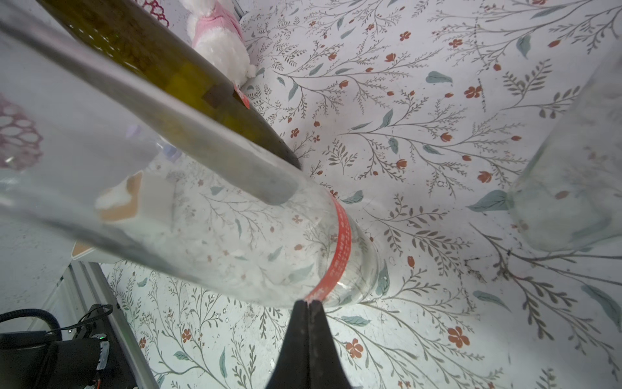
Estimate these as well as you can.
Input: How much farther off is point (257, 96) than point (435, 249)? Reply in plain English.
Output: By about 236 millimetres.
Input: depth check: point (327, 42) beyond point (460, 227)? (Y/N)
Output: Y
Input: Please tell me the depth of point (440, 255) as seen from the camera. Reply in plain English.
Output: About 207 millimetres from the camera.
